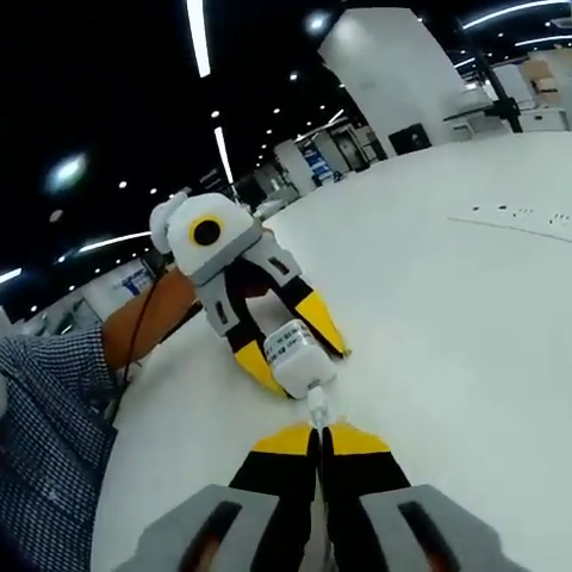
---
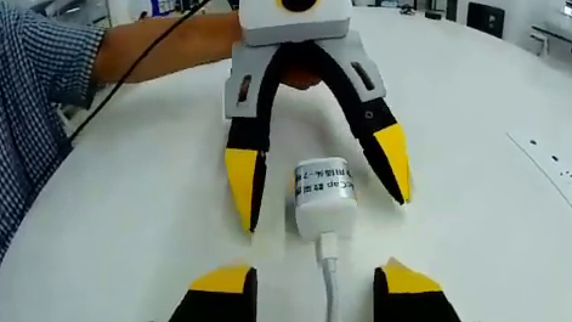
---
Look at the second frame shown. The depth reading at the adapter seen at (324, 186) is 140 millimeters.
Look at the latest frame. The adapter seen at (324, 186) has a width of 34 millimeters.
